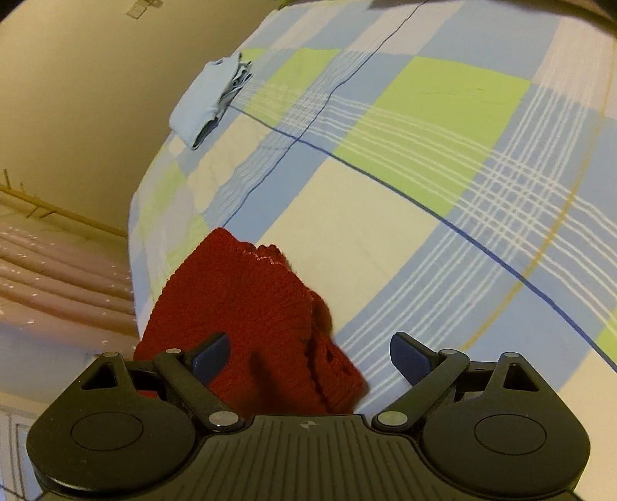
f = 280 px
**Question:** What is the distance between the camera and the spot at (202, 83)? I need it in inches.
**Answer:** 23.0

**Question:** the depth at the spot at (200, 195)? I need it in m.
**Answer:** 0.441

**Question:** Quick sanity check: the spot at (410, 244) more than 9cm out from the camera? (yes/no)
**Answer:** Yes.

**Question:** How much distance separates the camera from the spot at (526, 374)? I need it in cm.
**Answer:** 6.4

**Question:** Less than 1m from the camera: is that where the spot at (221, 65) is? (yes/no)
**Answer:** Yes.

